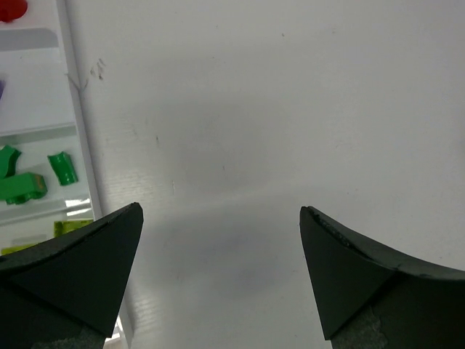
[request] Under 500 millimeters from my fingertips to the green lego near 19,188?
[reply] Yes
